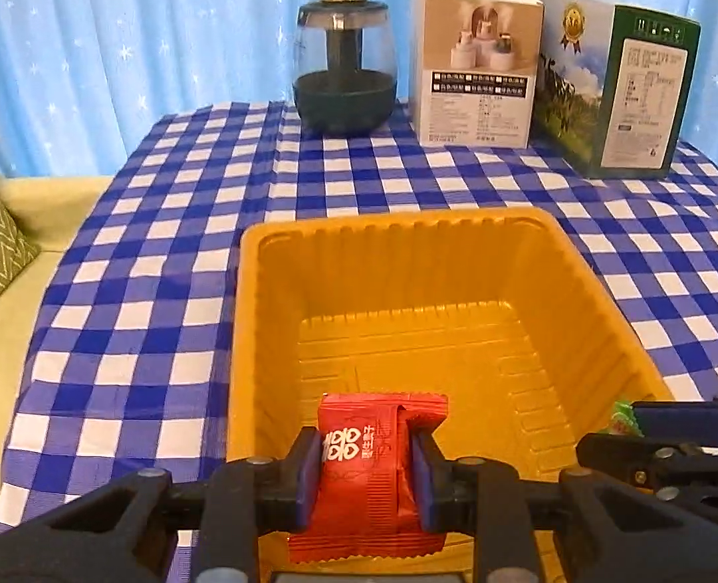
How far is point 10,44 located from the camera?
82.1 cm

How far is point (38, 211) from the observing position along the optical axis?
0.94 m

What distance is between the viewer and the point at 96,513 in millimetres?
76

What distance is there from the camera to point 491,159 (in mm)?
528

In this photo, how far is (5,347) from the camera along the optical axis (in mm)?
774

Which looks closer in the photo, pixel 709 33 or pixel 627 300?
pixel 627 300

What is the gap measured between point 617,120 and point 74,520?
1.825 feet

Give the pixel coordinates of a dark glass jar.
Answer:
[344,74]

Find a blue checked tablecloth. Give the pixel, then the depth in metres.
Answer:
[168,296], 0.364 metres

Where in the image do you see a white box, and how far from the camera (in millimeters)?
(474, 74), 506 millimeters

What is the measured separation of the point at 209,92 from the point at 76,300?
2.195ft

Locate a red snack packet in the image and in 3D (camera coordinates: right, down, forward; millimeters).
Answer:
[373,483], at (4, 54, 132)

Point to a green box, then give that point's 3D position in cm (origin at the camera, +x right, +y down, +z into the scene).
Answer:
[627, 91], at (27.9, -21.4, 43.8)

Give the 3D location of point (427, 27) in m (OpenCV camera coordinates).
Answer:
(0.072, -0.282, 0.475)

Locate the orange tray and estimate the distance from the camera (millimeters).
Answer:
[420, 244], 330 millimeters

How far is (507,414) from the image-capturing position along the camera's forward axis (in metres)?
0.28

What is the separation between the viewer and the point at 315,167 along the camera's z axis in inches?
20.34

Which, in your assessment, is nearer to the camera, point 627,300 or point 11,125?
point 627,300

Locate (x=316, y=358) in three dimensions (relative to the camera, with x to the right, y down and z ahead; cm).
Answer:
(-2.8, 4.3, 31.9)

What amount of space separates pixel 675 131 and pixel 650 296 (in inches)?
10.09

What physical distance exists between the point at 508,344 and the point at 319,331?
0.13 metres

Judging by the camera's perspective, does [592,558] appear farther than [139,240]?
No

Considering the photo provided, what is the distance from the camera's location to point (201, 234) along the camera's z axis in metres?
0.42
